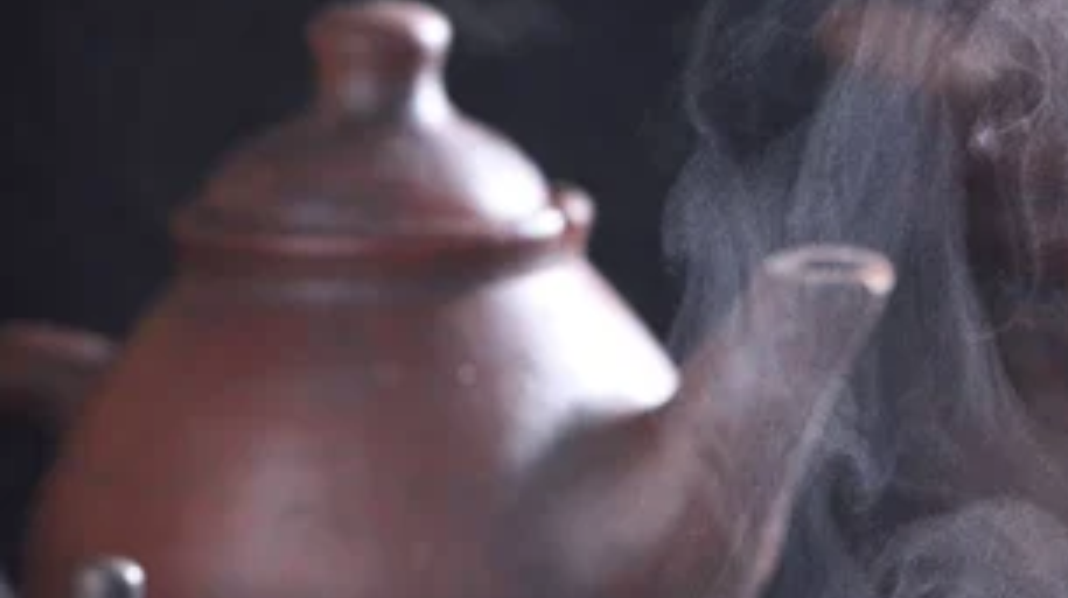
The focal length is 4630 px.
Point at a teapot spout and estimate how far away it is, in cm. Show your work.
Pixel: (772, 396)
Edge pixels: (733, 585), (831, 246)
Size in the image = √((831 − 733)² + (585 − 246)²) = 353 px
Actual size ≈ 7.0 cm
Distance from the camera = focal length × actual size / size in the image = 4630 × 7.0 / 353 = 91.8 cm
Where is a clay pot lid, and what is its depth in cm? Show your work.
Pixel: (383, 159)
Edge pixels: (229, 155), (586, 201)
Size in the image = √((586 − 229)² + (201 − 155)²) = 360 px
Actual size ≈ 7.3 cm
Distance from the camera = focal length × actual size / size in the image = 4630 × 7.3 / 360 = 93.9 cm
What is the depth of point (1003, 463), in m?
1.122
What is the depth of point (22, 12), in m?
1.275
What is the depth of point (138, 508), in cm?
93.3
